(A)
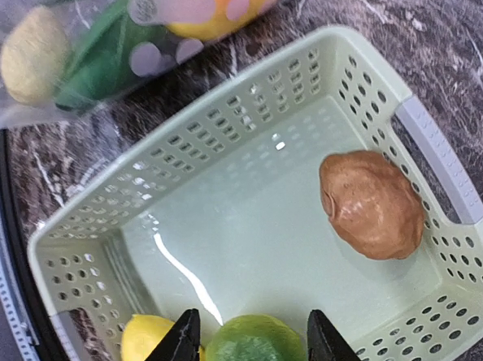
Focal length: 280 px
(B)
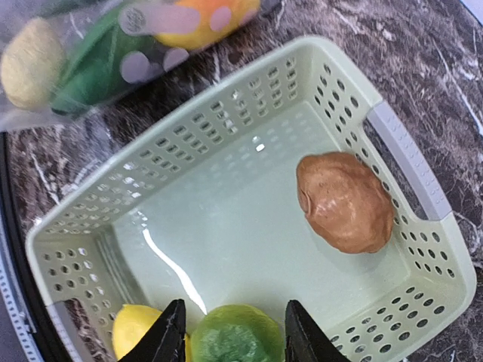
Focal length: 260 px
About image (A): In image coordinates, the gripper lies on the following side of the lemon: right.
